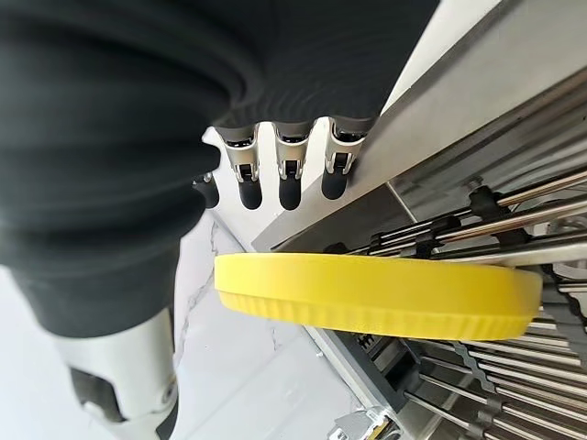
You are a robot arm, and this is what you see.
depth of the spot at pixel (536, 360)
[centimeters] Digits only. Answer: 25.2
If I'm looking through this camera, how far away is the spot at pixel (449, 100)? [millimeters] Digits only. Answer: 112
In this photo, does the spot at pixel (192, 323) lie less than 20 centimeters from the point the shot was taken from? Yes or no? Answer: No.
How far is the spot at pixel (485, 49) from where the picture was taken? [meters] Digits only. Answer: 0.095
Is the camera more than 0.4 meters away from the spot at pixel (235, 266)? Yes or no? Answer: No.
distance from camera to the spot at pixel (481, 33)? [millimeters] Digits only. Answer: 93
